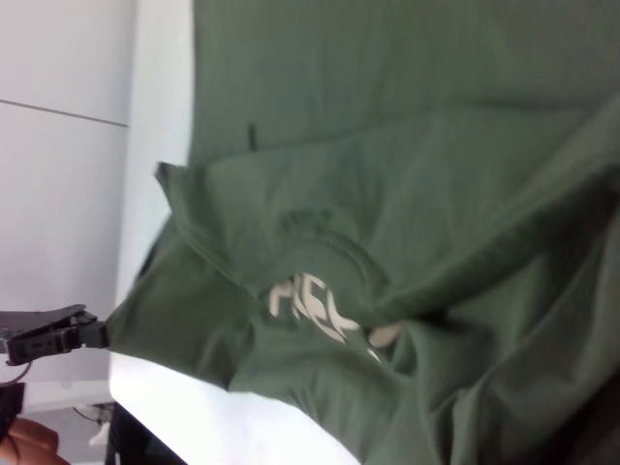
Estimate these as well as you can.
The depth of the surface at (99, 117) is 0.893 metres.
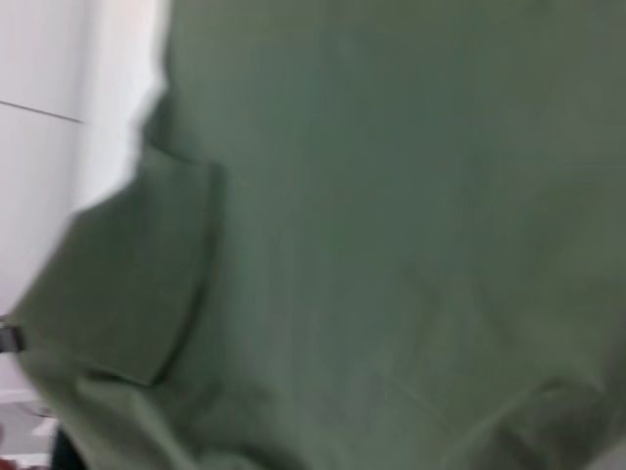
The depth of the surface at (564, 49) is 0.231 metres.
